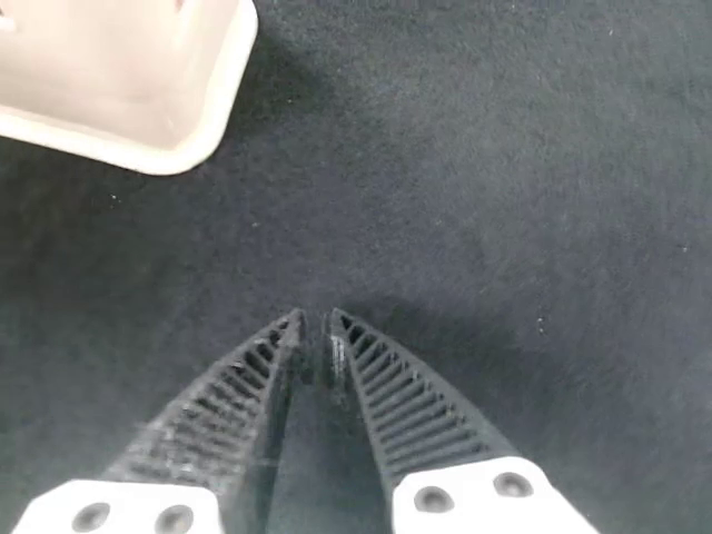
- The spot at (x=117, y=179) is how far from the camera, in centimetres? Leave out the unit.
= 14.0
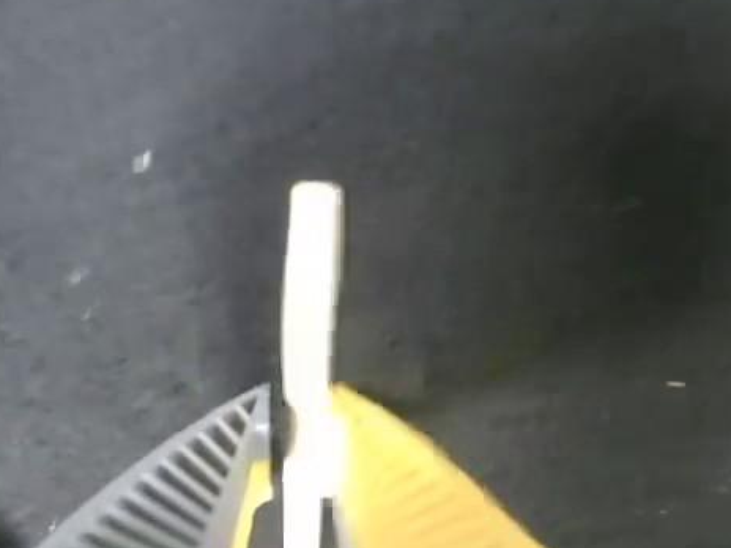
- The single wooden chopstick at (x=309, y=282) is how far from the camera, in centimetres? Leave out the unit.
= 10.3
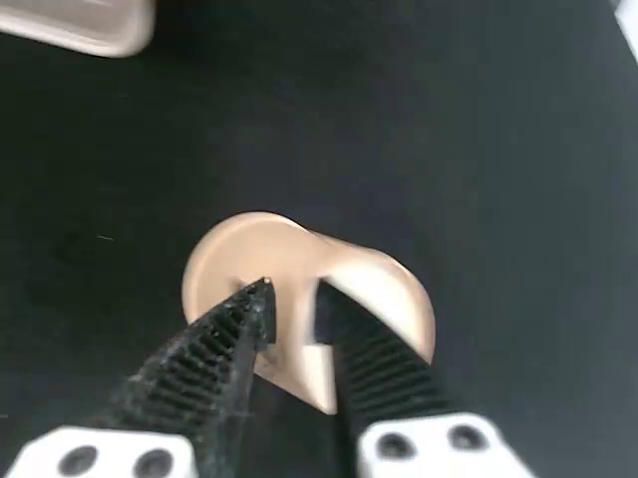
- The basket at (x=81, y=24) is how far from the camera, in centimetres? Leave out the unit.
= 17.7
